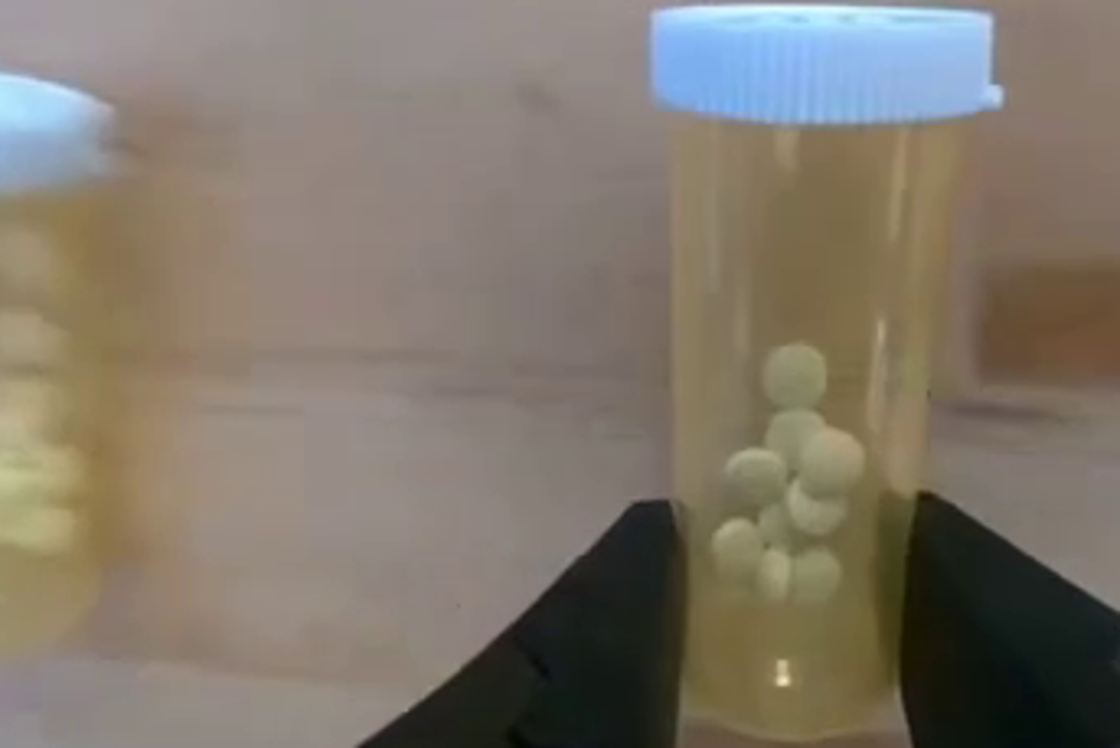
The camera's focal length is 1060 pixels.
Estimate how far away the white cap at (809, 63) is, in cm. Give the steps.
Real size: about 2.7 cm
Endpoints: (651, 63), (991, 63)
Size in the image = 991 - 651 = 340 px
Distance = focal length * real size / size in the image = 1060 * 2.7 / 340 = 8.4 cm
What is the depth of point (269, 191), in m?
0.118
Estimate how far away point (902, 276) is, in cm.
9.3
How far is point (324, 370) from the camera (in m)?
0.124
